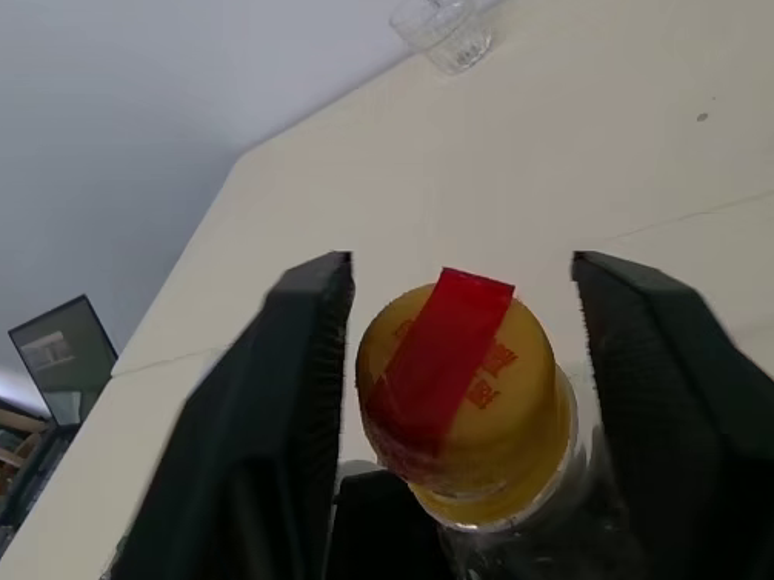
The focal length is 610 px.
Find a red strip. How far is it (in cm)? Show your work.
Location: (419, 393)
Edges: (391, 449), (476, 275)
Span in the image = sqrt((476 - 391)^2 + (449 - 275)^2) = 194 px
Physical span: about 2.5 cm
Distance = focal length * physical span / span in the image = 610 * 2.5 / 194 = 7.9 cm
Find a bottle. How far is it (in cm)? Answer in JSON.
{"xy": [516, 488], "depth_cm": 8.2}
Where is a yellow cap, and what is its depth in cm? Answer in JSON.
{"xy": [505, 443], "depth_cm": 7.6}
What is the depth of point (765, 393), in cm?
6.7
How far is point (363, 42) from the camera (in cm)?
69.0
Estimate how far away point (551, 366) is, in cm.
7.8
